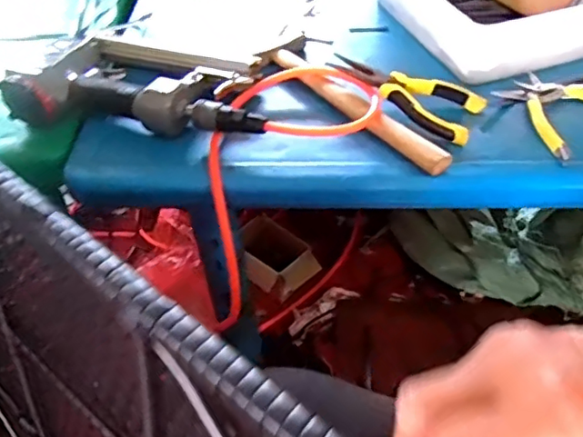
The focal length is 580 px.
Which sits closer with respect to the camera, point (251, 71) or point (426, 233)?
point (251, 71)

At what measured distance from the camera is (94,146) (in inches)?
23.06

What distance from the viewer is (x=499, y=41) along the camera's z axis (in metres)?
0.621

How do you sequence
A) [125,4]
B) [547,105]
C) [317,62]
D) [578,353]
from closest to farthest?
[578,353] < [547,105] < [317,62] < [125,4]

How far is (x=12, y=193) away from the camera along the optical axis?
1.190 ft

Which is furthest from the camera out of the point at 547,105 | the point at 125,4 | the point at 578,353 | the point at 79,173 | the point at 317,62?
the point at 125,4

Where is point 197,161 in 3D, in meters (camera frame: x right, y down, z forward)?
(-0.091, -0.056, 0.562)

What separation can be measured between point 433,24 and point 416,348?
1.873ft

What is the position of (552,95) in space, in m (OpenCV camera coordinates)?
(0.270, -0.128, 0.614)

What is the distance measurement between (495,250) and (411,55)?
432mm

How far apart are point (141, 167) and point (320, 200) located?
6.96 inches

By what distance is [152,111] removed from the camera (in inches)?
22.64

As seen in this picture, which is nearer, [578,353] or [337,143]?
[578,353]

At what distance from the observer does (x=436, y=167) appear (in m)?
0.529

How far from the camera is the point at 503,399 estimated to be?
0.195 metres

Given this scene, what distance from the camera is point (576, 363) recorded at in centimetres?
19.8

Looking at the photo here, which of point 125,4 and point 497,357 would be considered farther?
point 125,4

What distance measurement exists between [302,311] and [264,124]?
551 mm

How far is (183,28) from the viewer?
737mm

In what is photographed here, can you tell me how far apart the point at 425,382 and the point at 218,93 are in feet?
1.456

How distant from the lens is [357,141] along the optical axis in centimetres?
57.1

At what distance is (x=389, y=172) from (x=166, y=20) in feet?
1.285

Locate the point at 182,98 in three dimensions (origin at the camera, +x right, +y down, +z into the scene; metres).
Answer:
(-0.110, -0.120, 0.577)
